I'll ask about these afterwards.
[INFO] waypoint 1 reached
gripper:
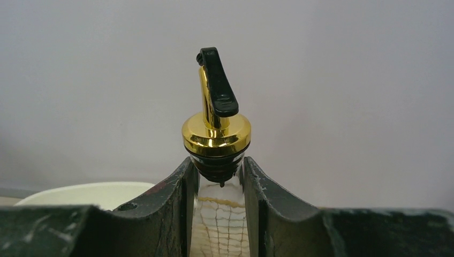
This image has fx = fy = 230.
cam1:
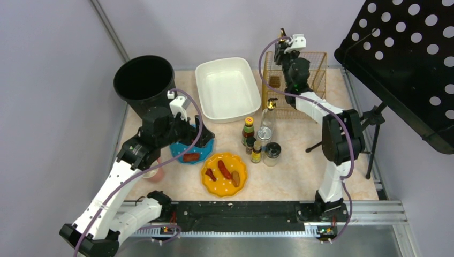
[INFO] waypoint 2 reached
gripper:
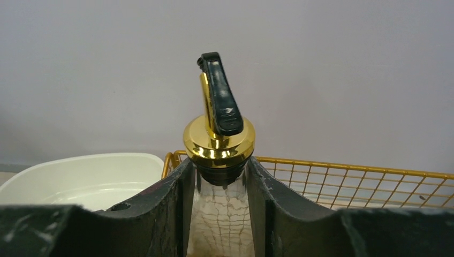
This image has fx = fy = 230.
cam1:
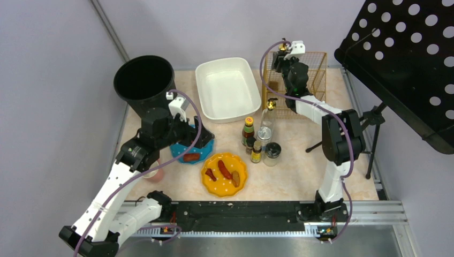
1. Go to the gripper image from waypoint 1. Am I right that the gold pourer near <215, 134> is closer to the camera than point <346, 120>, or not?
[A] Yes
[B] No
[A]
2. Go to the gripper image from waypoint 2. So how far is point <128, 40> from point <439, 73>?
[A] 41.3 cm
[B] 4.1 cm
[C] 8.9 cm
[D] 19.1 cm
[A]
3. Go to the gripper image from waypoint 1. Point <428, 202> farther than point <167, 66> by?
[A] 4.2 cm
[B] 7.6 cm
[B]
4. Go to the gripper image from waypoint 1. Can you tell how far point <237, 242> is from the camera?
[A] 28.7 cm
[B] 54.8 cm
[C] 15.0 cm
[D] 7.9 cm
[C]
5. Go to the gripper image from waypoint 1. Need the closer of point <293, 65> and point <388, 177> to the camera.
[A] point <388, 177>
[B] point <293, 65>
[B]
